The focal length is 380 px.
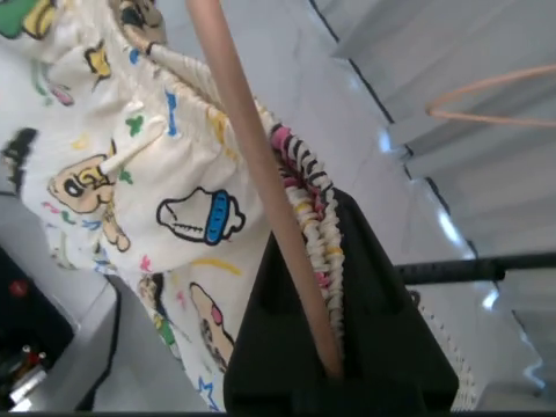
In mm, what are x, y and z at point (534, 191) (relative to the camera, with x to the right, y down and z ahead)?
(803, -53, 1149)

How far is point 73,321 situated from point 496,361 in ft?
4.86

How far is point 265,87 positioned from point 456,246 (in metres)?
0.94

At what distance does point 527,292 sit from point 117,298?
139.1cm

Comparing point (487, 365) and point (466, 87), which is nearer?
point (466, 87)

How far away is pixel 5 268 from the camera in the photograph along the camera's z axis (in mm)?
691

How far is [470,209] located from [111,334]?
4.055ft

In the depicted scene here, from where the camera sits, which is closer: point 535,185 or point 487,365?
point 535,185

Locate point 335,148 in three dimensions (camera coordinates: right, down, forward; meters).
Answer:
(0.201, -0.209, 1.315)

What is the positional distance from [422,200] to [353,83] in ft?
1.68

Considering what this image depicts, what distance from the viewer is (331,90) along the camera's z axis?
135.9 cm

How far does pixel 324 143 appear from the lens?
1.30 metres

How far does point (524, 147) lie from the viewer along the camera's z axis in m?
1.09

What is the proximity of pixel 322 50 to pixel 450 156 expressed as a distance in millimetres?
597

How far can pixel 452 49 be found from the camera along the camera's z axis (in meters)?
1.11

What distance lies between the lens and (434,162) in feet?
4.34

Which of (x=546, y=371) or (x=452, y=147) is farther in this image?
(x=546, y=371)

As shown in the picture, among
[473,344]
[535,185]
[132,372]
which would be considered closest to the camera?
[132,372]

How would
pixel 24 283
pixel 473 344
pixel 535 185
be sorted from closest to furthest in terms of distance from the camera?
pixel 24 283
pixel 535 185
pixel 473 344

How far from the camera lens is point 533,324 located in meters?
1.46

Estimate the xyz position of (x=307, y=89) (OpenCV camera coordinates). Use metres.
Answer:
(0.104, -0.417, 1.319)

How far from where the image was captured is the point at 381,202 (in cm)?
134.8

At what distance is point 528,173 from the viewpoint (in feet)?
3.70
